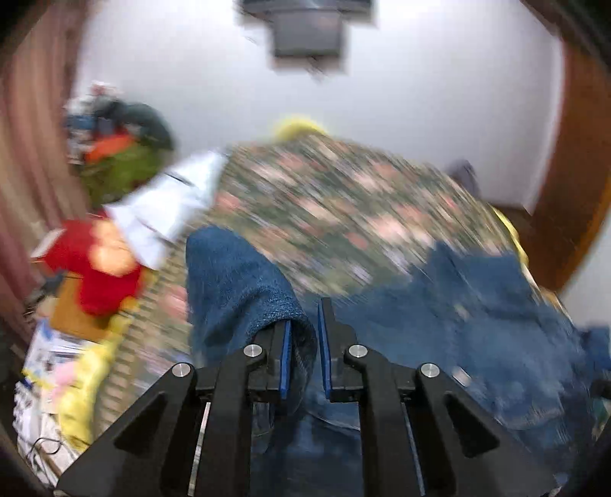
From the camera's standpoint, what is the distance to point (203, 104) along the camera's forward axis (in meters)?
1.169

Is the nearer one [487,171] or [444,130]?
[444,130]

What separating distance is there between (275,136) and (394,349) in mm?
1383

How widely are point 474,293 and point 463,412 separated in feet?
1.002

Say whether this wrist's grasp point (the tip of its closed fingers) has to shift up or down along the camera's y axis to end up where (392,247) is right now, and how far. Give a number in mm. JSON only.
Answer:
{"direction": "up", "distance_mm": 33}

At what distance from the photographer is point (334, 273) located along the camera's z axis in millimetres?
350

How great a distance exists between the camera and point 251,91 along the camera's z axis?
114.2 centimetres

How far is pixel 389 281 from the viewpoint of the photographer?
314mm

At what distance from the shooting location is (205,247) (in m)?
0.135

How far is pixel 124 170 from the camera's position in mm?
1004

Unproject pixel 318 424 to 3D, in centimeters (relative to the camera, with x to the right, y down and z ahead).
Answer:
(1.3, 19.1, 19.9)

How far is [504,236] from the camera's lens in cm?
40.1

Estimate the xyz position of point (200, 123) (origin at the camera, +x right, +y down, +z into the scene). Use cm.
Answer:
(-68.2, -78.8, 124.9)

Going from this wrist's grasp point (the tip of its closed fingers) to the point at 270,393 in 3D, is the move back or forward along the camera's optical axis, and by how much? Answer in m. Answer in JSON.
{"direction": "back", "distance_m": 0.070}

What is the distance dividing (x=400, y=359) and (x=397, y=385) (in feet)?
0.726

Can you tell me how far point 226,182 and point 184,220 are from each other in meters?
0.148

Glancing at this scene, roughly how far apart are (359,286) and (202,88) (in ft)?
4.810

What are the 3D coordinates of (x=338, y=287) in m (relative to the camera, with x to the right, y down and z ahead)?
(0.047, 0.060, 0.337)

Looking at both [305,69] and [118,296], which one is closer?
[118,296]

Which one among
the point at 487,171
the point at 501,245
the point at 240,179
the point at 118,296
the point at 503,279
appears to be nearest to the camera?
the point at 503,279

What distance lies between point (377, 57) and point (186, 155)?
138.0 centimetres

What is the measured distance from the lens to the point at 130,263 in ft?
1.240

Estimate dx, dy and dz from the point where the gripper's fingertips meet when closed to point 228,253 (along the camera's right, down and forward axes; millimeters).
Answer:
(-46, -30, 2)

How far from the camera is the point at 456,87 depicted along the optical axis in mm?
1011

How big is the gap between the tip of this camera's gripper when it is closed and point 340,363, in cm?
6.2

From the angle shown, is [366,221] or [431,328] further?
[366,221]

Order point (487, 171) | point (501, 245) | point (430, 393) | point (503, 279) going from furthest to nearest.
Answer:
point (487, 171)
point (501, 245)
point (503, 279)
point (430, 393)
